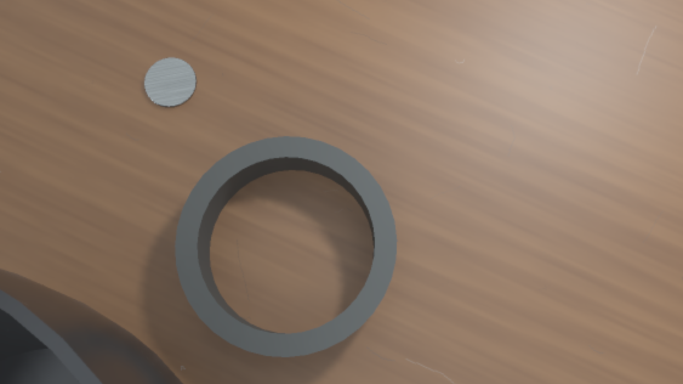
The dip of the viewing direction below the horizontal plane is 78°.
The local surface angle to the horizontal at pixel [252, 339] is 0°.
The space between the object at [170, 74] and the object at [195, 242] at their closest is 4.2 centimetres.
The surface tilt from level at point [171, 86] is 0°.
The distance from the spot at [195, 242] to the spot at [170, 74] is 9.0 centimetres.
